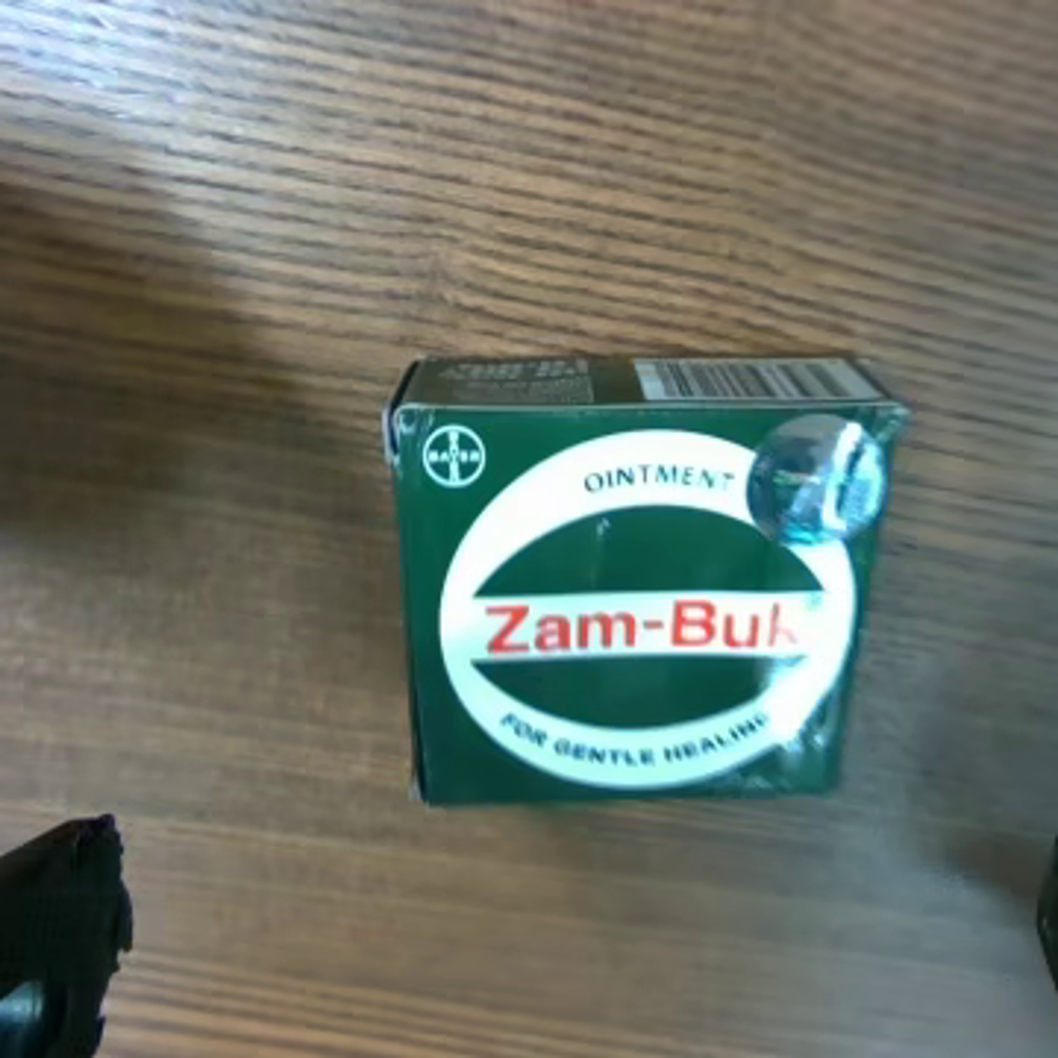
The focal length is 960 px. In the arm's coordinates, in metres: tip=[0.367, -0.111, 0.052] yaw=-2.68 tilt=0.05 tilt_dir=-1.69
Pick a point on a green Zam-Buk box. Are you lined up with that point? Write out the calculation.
Green Zam-Buk box: pixel (642, 498)
Going straight down, the gripper lands at: (577, 660)
Offset right in the picture: about 0.008 m
Offset up in the picture: about 0.024 m
Picture right, in the arm's axes = (cos(yaw), sin(yaw)) = (cos(-2.68), sin(-2.68)) = (-0.895, -0.445)
Picture up, in the arm's axes = (-sin(yaw), cos(yaw)) = (0.445, -0.895)
Move = offset right * picture right + offset up * picture up = 0.008 * (-0.895, -0.445) + 0.024 * (0.445, -0.895) = (0.004, -0.025) m
New position = tip + move = (0.367, -0.111) + (0.004, -0.025) = (0.371, -0.136) m
Length of the move = sqrt(0.004^2 + (-0.025)^2) = 0.025 m
Lined up (within 0.02 m)? 0.025 >= 0.02, so no
